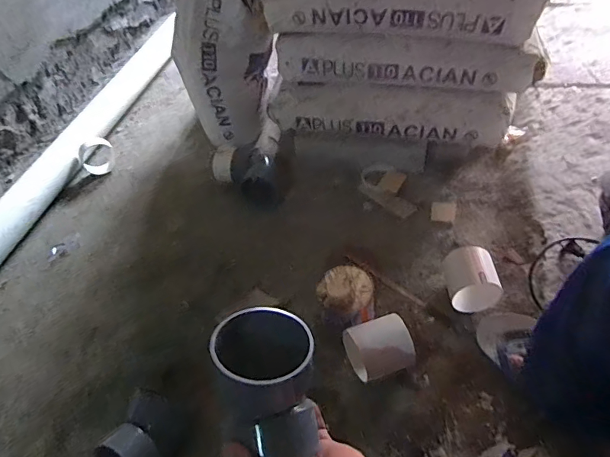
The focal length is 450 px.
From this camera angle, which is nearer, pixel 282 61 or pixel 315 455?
pixel 315 455

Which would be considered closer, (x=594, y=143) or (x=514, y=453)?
(x=514, y=453)

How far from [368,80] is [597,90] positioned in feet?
2.524

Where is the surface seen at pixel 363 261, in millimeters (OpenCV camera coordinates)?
(120, 68, 928)

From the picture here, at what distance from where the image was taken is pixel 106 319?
910 mm

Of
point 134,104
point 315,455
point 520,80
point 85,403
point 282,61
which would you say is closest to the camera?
point 315,455

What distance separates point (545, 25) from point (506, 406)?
1.536 metres

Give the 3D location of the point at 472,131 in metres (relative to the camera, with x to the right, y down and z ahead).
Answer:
(0.394, -0.229, 1.055)

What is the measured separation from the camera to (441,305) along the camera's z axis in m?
0.860

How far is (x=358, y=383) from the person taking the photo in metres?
0.764

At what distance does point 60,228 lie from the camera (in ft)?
3.643

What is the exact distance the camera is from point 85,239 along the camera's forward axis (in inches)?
42.68

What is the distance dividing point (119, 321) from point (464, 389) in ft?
2.181

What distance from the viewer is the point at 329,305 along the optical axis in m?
0.769

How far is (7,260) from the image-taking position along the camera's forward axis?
106.2cm

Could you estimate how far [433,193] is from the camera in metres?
1.112

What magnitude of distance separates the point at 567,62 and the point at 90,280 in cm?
153.5

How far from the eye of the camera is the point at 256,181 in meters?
1.091

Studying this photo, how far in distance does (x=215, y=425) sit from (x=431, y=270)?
0.513 meters

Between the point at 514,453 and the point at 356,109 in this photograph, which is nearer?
the point at 514,453

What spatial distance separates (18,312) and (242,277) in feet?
1.563

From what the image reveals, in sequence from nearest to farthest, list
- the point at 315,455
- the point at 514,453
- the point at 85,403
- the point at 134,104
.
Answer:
the point at 315,455 → the point at 514,453 → the point at 85,403 → the point at 134,104

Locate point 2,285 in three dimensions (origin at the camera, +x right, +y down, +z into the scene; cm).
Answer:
(-67.9, 12.7, 101.0)
